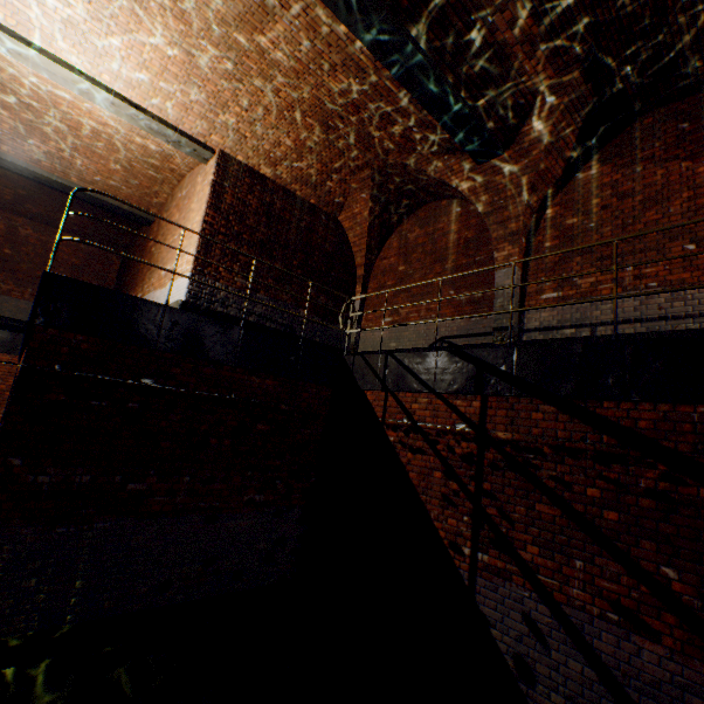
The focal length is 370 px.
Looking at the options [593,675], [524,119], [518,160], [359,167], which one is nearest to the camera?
[593,675]

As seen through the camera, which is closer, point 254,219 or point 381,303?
point 254,219

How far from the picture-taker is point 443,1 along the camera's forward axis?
519cm

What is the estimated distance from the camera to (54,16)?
6.09 meters

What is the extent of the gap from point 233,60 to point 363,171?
3611 millimetres

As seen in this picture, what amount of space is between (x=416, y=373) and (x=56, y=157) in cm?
1137

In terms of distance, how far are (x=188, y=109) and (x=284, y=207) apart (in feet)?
9.59

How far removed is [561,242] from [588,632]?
248 inches

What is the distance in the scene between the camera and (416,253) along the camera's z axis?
10.1m

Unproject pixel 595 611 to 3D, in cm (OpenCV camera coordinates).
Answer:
(254, 270, 400)

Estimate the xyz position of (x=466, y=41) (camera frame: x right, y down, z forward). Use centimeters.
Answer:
(173, -474, 567)

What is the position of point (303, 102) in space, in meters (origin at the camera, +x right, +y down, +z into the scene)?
(-0.98, -5.01, 7.41)

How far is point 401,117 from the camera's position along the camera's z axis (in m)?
7.25

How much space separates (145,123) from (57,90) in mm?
1859

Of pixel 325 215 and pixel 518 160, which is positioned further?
pixel 325 215

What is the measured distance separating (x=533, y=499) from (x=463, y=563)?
4.40 ft

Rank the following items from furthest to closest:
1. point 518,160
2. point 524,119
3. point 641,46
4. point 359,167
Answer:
point 359,167
point 518,160
point 524,119
point 641,46

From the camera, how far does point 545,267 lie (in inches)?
295

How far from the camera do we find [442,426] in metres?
5.80

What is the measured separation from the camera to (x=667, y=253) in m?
6.09

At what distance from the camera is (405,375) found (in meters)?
6.48

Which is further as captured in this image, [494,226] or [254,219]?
[254,219]

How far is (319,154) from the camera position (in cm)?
880
